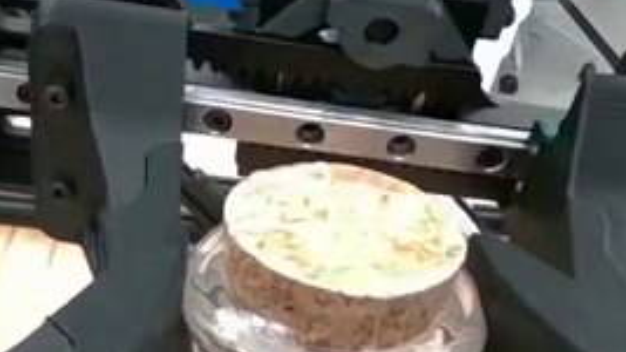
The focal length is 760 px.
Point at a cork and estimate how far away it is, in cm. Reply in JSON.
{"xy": [345, 245], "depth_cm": 8.6}
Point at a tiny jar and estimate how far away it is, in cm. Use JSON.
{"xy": [336, 343], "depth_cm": 8.3}
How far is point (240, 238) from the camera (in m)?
0.086
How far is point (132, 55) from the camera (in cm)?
13.8
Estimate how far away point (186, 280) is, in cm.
9.3
